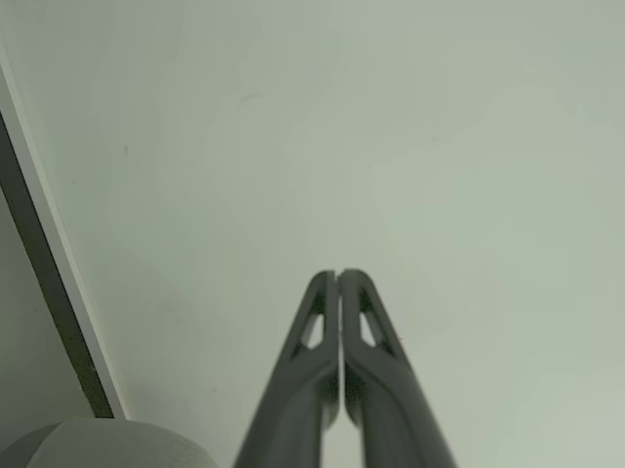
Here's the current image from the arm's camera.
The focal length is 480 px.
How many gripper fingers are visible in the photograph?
Two gripper fingers

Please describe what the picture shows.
The picture shows a grey gripper in front of a broad, pale, nearly blank surface, with a dark strip along the left side and a smooth, rounded grey object in the lower left corner.

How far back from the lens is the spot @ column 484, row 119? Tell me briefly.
Depth: 24.2 in.

